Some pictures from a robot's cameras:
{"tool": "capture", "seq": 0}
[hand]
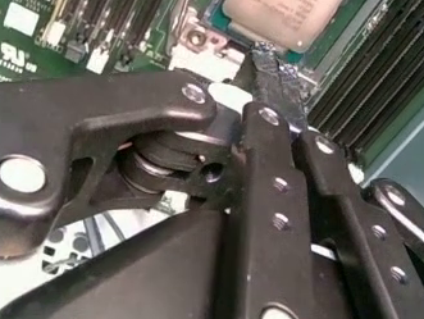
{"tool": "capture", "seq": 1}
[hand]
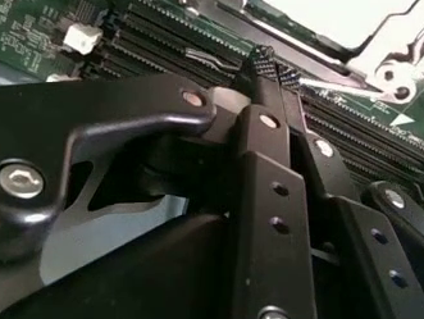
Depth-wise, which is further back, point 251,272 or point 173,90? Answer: The more distant is point 173,90.
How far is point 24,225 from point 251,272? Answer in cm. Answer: approx 3.1 cm
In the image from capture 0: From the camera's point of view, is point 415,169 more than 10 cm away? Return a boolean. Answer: True
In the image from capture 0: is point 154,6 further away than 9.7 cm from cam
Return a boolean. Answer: True
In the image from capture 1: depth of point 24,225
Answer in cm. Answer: It's 6.9 cm away.
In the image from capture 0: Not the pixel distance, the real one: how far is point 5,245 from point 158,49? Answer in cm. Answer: 17.4 cm
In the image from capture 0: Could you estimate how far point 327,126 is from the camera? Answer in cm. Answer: It's about 24.9 cm away.
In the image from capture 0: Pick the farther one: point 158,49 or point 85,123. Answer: point 158,49
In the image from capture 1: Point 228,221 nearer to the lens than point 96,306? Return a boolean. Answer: False
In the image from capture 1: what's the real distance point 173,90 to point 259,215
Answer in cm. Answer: 4.1 cm or so.
